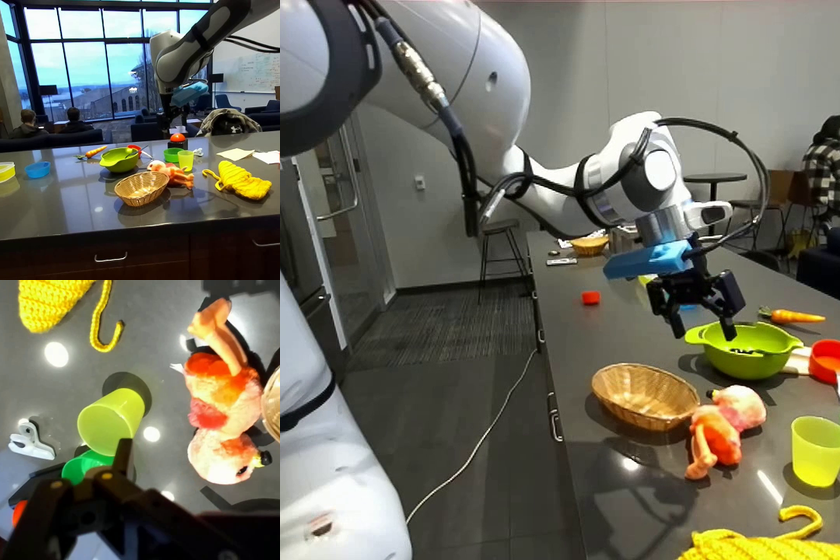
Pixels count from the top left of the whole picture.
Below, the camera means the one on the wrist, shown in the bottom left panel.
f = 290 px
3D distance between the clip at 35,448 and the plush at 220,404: 354 millimeters.
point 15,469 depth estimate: 593 millimeters.
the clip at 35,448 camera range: 522 millimeters.
